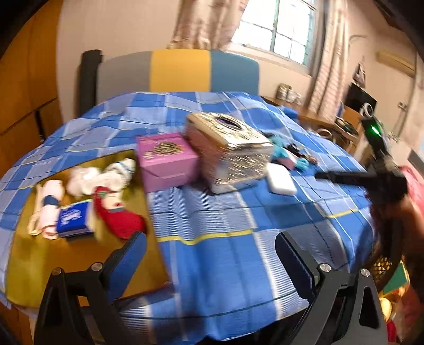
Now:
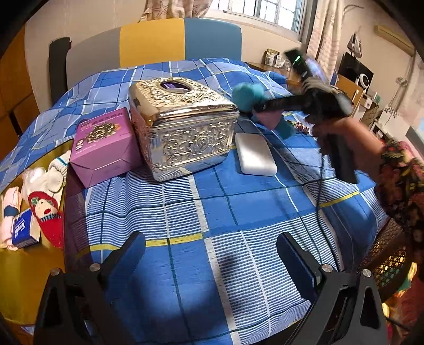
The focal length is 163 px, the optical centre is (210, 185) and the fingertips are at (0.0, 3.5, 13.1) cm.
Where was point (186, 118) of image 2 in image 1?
[245, 150]
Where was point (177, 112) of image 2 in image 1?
[240, 144]
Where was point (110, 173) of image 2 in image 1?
[170, 184]
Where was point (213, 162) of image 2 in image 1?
[251, 183]
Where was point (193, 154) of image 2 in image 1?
[244, 175]
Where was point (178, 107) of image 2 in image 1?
[240, 141]
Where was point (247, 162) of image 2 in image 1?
[276, 185]
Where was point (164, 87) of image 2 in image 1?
[219, 122]
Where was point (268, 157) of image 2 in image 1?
[290, 182]
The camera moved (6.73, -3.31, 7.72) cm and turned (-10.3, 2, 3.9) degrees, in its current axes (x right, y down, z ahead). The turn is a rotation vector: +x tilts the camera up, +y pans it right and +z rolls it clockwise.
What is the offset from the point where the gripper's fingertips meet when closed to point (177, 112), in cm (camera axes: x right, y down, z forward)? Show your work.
Same point in image 1: (240, 144)
Lens distortion: too large to triangulate
Depth by eye ≈ 15.6 cm
Right of the camera ≈ -3.5 cm
Down from the camera ≈ -7.6 cm
Offset = (right, down, depth) - fingertips = (-3.5, -7.6, 15.6) - (0.0, 3.5, 13.1) = (-3.5, -11.1, 2.5) cm
Between the fingers? no
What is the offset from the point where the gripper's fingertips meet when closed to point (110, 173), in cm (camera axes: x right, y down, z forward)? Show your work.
Same point in image 1: (170, 184)
Lens distortion: too large to triangulate
Depth by eye ≈ 21.2 cm
Right of the camera ≈ -15.0 cm
Down from the camera ≈ -1.7 cm
Offset = (right, down, depth) - fingertips = (-15.0, -1.7, 21.2) - (0.0, 3.5, 13.1) = (-15.0, -5.2, 8.1) cm
Between the fingers? no
